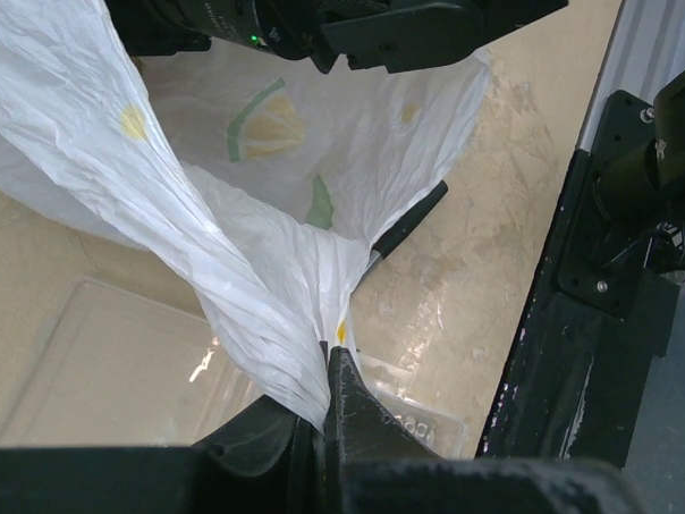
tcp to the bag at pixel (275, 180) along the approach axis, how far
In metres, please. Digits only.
0.202
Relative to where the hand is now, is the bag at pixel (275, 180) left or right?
left
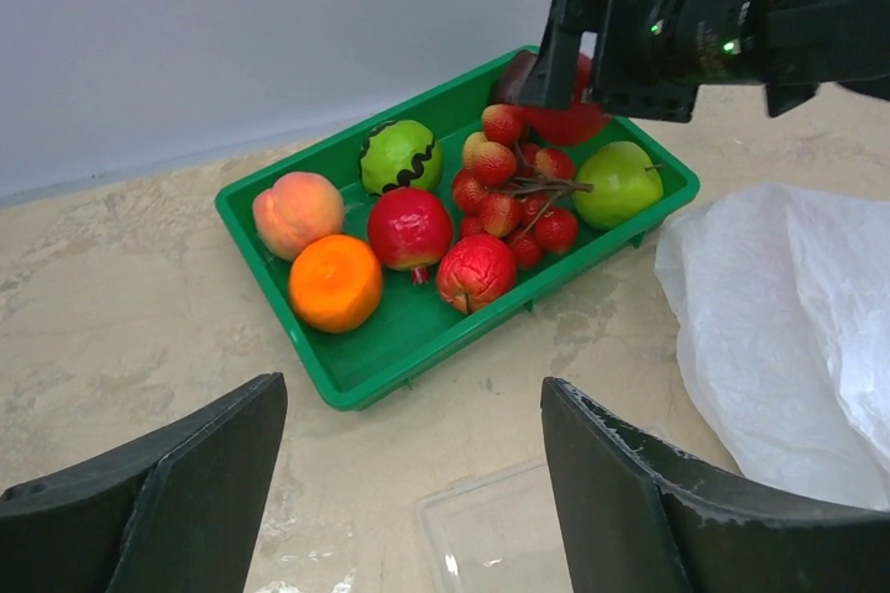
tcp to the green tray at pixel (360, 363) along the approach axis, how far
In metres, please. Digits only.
0.182
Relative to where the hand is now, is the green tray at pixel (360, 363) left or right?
left
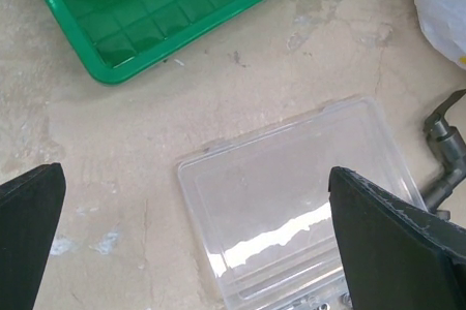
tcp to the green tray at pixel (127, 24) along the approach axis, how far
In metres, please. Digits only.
0.223
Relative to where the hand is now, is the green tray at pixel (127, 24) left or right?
left
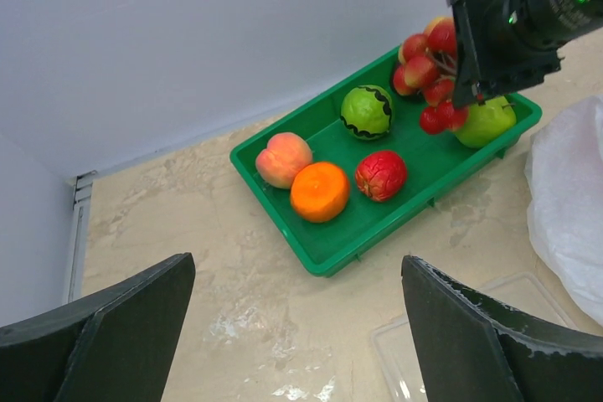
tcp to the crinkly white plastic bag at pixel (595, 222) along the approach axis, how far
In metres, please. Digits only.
0.135
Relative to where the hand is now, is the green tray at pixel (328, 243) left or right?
right
